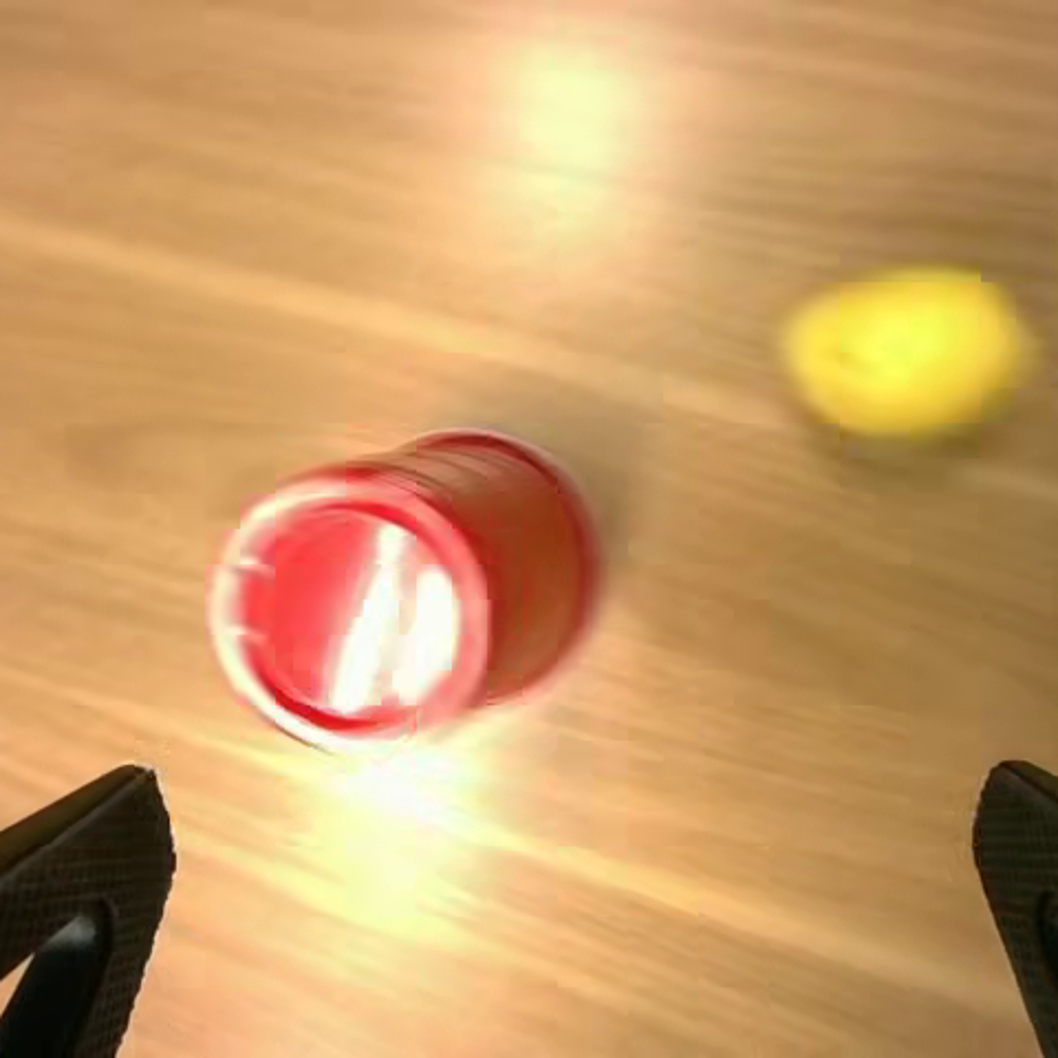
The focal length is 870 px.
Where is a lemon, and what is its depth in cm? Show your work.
Pixel: (918, 351)
Edges: (893, 274), (925, 434)
Apparent size = sqrt((925 - 893)^2 + (434 - 274)^2) = 163 px
Real size ≈ 4.8 cm
Depth = focal length * real size / apparent size = 870 * 4.8 / 163 = 25.6 cm
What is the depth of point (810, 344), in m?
0.256
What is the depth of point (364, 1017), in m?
0.308
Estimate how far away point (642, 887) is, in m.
0.294
